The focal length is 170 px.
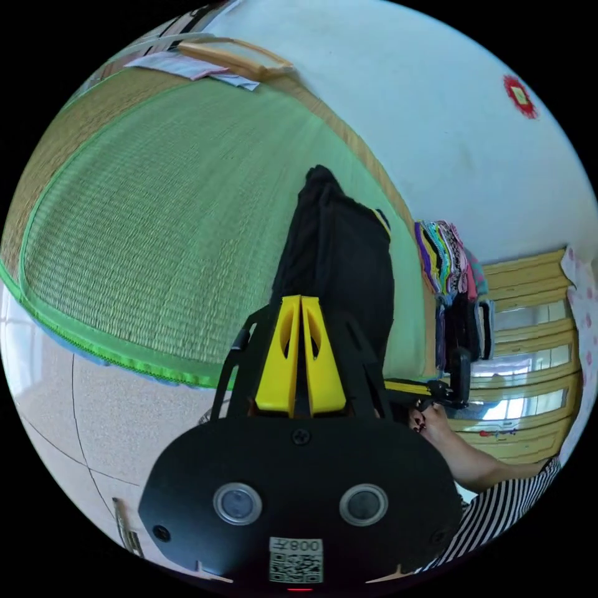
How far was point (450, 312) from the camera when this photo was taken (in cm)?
115.0

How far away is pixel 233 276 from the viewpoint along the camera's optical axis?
22.4 cm

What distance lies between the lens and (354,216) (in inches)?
16.29

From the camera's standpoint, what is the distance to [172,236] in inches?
6.83

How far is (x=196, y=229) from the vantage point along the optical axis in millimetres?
195

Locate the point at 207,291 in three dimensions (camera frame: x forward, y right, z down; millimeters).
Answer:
(197, -117, -14)

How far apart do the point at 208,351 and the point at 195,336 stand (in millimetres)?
24

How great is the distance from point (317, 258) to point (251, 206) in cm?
14.3

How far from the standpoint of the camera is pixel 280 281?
256 mm

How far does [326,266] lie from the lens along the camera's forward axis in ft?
0.98

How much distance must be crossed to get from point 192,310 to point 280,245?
174mm

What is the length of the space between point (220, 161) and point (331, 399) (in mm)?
361

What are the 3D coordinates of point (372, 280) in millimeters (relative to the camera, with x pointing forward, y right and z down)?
(406, 173, -53)

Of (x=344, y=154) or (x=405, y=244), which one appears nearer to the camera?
(x=344, y=154)

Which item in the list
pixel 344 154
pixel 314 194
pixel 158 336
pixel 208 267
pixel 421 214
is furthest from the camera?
pixel 421 214

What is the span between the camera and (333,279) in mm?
308

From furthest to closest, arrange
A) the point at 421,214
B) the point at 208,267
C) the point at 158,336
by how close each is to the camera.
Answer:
1. the point at 421,214
2. the point at 208,267
3. the point at 158,336

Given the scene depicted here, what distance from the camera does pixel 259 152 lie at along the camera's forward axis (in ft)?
0.92

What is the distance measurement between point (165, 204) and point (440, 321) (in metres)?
1.68

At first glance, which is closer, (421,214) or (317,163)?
(317,163)

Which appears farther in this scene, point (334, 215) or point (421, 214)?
point (421, 214)

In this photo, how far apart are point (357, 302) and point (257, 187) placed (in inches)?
11.66

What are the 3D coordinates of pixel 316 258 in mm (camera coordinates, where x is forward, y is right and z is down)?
(294, 25, -75)
